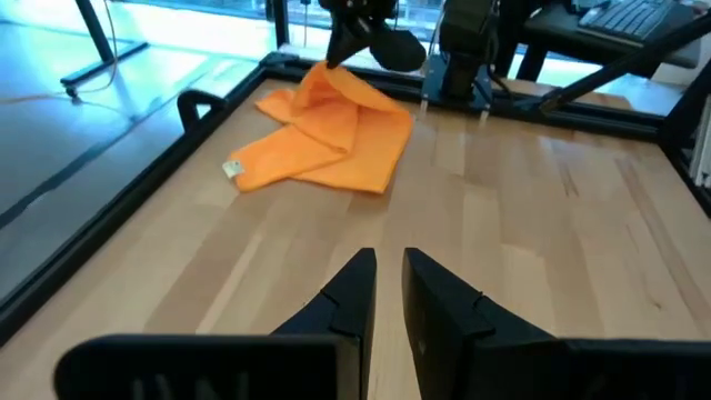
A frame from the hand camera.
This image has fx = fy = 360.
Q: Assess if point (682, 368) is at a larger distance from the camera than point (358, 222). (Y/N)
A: N
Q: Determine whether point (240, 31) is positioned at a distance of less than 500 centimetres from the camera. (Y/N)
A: Y
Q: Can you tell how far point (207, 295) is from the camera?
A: 34.7 centimetres
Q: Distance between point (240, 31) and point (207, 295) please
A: 331.9 centimetres
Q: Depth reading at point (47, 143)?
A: 184.8 centimetres
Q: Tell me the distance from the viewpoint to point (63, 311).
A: 32.6 centimetres
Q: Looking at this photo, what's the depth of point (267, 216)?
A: 42.9 centimetres
